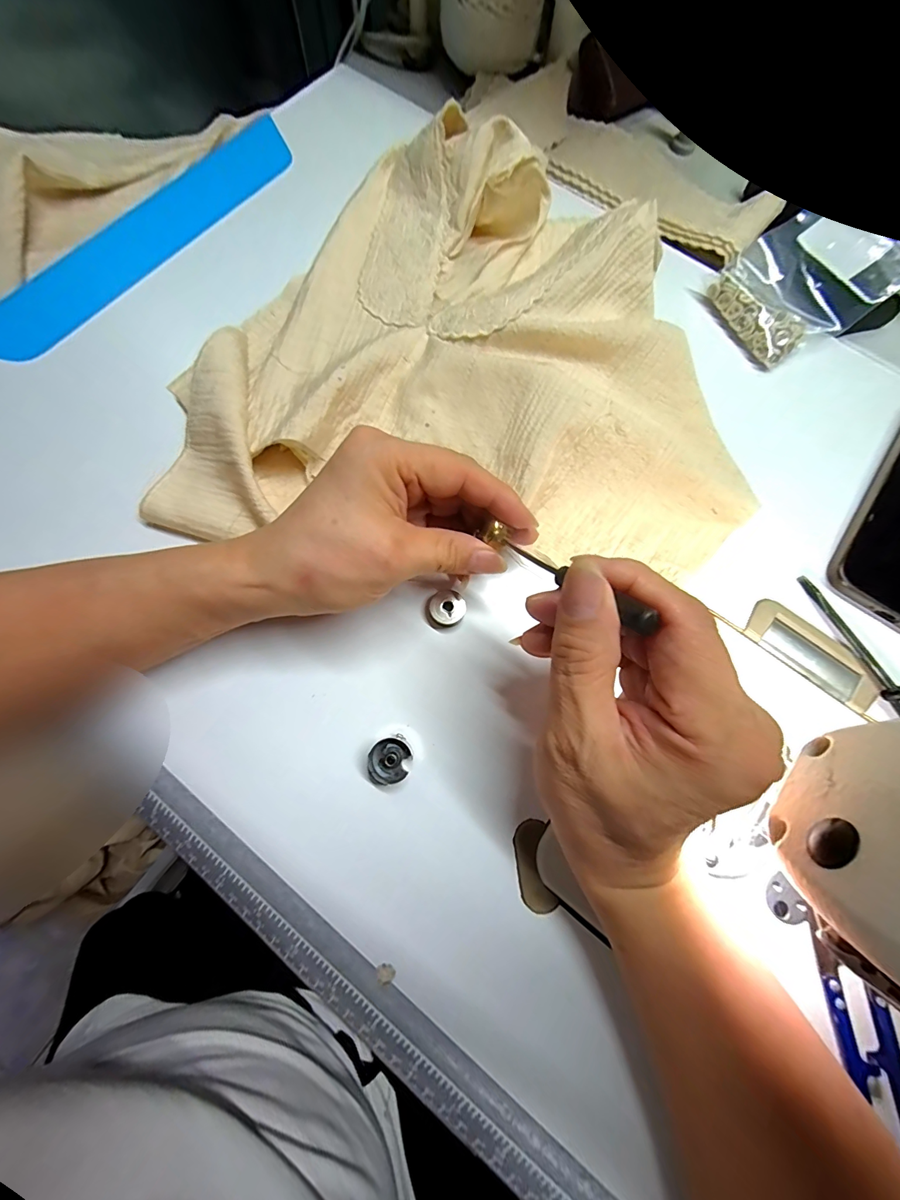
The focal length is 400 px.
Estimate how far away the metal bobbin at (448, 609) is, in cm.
23.2
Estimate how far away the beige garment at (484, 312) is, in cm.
26.3
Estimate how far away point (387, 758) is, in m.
0.205
